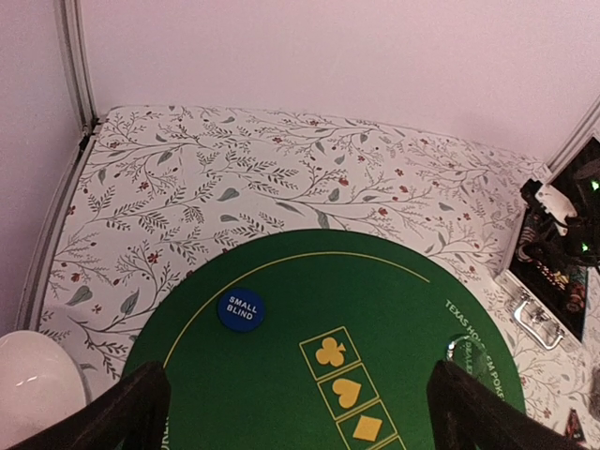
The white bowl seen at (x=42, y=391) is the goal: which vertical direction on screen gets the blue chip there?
Down.
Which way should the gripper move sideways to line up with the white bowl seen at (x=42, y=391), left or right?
Left.
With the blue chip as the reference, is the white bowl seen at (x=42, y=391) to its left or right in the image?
Left.
